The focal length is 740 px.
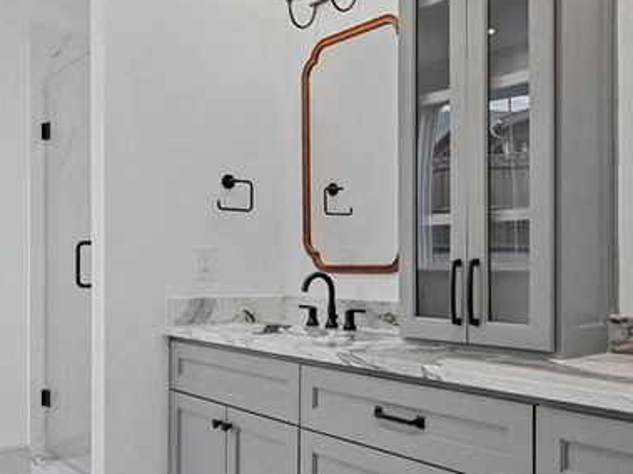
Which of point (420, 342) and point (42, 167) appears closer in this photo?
point (420, 342)

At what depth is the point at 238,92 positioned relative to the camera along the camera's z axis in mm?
2913

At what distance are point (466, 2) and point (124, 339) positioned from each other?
1571 millimetres

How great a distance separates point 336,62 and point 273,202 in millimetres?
612

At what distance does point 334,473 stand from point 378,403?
10.8 inches

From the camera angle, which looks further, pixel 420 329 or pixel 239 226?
pixel 239 226

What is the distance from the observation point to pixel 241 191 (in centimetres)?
292

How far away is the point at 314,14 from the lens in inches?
114

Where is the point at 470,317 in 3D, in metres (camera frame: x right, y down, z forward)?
(0.40, 0.21, 1.91)

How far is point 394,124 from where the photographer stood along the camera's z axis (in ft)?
8.47

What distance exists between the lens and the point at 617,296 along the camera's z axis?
187 centimetres

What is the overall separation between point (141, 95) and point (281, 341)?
107 cm

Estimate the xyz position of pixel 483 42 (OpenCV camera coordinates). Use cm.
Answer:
(43, -50, 192)

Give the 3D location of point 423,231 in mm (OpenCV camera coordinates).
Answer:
(304, -15, 2102)

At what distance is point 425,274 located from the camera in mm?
2092

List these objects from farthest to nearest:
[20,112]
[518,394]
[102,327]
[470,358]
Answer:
[20,112], [102,327], [470,358], [518,394]

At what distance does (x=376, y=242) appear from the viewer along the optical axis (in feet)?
8.62

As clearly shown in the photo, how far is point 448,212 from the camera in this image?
202 centimetres

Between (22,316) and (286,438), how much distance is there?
2.22 metres

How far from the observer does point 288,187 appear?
9.85 ft

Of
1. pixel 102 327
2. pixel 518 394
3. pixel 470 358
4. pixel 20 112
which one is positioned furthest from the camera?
pixel 20 112

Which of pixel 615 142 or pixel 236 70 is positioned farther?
pixel 236 70

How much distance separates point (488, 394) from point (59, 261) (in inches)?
119
